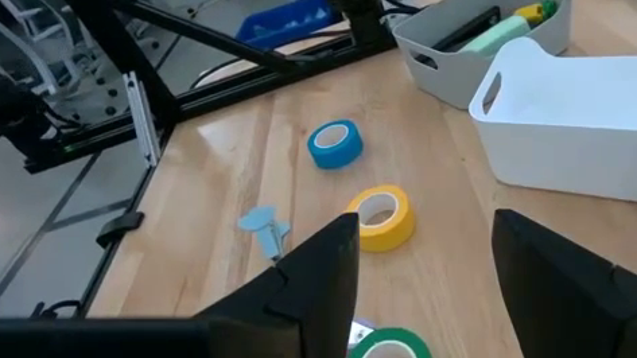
Aiming the tool tip at the yellow roll without moving forward requires 1 centimetre left and 15 centimetres down.
The grey bin near (451,81) is located 40 centimetres from the end effector's fingertips.
In this image, the white bin near (567,112) sits on the gripper's right.
